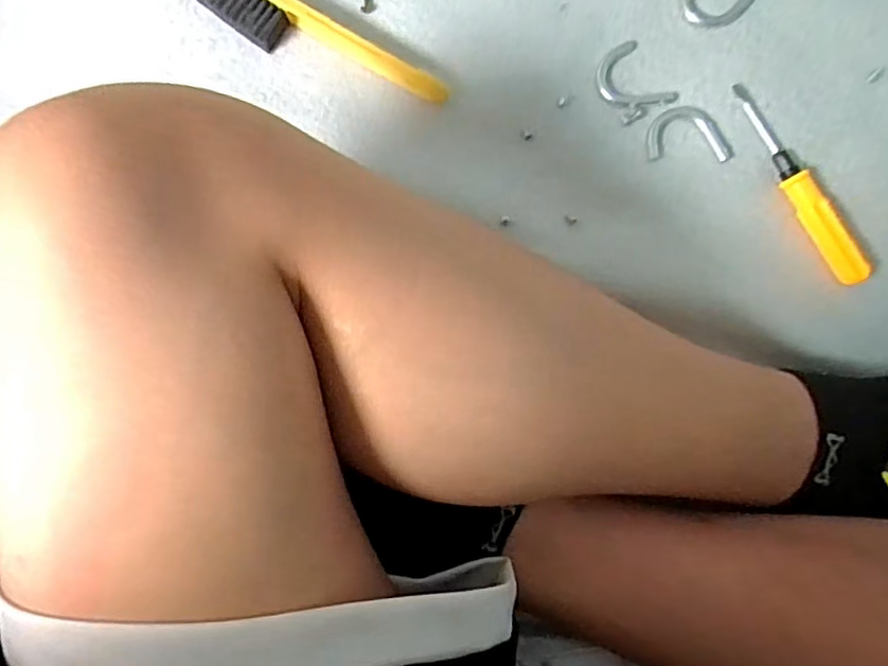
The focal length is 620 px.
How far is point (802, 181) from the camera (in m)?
0.343
